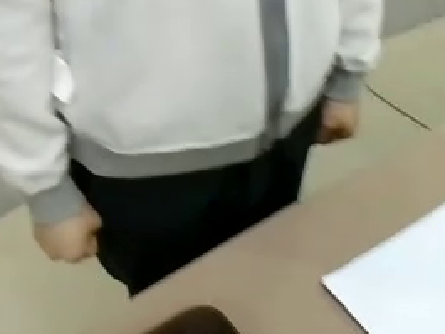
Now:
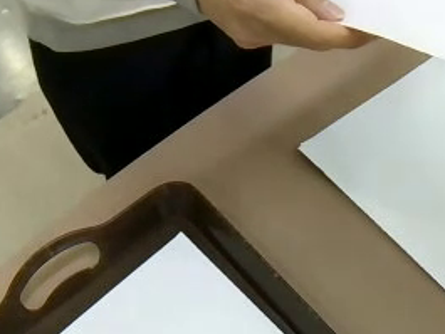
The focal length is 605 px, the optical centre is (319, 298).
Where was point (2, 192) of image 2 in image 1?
[13, 280]
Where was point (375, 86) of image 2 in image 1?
[397, 224]
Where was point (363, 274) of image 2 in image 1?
out of view
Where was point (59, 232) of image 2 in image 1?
out of view
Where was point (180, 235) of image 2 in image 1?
out of view
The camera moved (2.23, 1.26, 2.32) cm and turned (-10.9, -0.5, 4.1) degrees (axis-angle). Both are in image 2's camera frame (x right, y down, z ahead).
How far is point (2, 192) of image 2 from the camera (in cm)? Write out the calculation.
Same point in image 1: (13, 280)
Lens distortion: too large to triangulate
Estimated depth ≈ 153.4 cm
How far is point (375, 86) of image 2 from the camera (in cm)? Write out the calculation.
Same point in image 1: (397, 224)
Lens distortion: too large to triangulate
Estimated depth ≈ 62.4 cm
